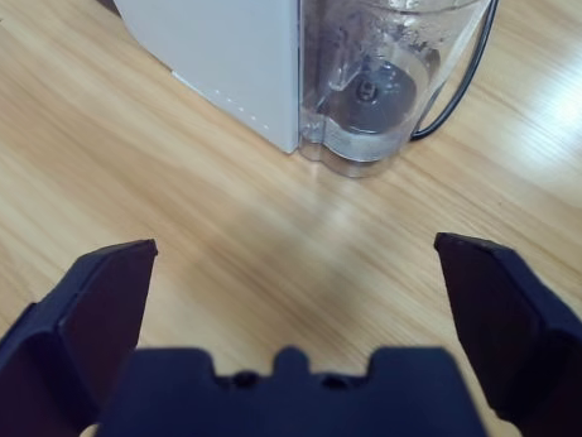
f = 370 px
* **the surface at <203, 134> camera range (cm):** 30.4
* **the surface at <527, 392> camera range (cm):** 7.6
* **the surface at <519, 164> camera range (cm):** 29.3
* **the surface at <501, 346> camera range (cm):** 8.2
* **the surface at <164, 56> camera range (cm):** 31.1
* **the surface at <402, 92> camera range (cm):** 20.5
